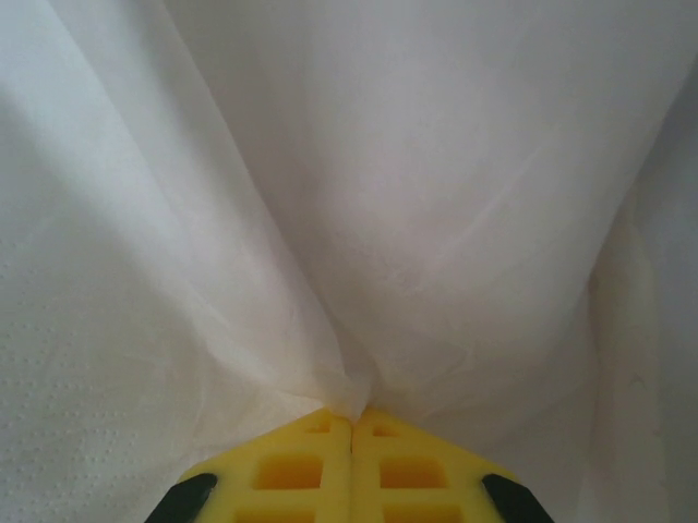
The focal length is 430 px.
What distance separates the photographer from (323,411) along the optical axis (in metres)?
0.089

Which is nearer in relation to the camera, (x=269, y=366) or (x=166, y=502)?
(x=166, y=502)

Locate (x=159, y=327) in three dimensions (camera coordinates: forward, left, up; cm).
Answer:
(10.6, 4.7, -1.5)

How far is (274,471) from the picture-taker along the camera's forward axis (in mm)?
70

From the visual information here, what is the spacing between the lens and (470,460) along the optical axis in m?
0.068

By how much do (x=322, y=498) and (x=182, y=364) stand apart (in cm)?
6.1

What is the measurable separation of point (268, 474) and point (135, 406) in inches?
1.95

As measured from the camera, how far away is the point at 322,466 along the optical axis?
0.068 metres

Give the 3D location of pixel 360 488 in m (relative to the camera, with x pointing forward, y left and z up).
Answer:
(0.060, -0.002, -0.032)

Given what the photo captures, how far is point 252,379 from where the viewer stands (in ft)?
0.332

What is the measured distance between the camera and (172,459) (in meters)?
0.103

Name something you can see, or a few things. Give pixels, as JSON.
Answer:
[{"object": "white paper napkin", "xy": [349, 218]}]

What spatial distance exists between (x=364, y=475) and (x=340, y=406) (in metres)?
0.025

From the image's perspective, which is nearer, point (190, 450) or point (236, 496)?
point (236, 496)

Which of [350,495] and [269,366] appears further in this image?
[269,366]

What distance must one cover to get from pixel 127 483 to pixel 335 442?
59 millimetres

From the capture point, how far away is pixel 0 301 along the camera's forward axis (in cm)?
9.6

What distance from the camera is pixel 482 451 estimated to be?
116mm
